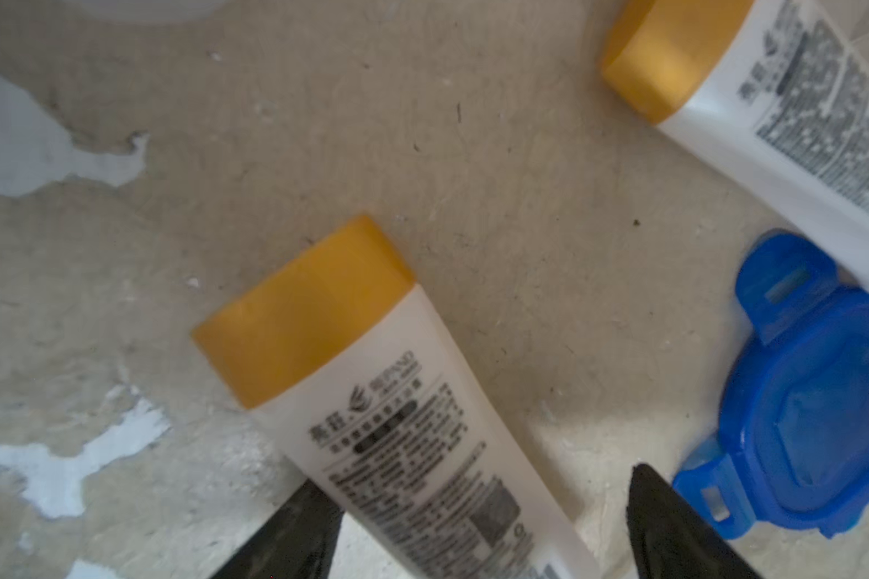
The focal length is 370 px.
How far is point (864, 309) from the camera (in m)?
0.126
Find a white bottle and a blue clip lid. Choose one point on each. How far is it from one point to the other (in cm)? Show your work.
White bottle: pixel (729, 58), depth ≈ 7.9 cm
Blue clip lid: pixel (821, 406), depth ≈ 13.2 cm
Gap in the image plane ≈ 11.0 cm
Depth gap = 13.2 - 7.9 = 5.3 cm
Distance = √(gap in the image plane² + depth gap²) = √(11.0² + 5.3²) = 12.2 cm
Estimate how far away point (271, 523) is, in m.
0.073
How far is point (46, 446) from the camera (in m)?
0.083
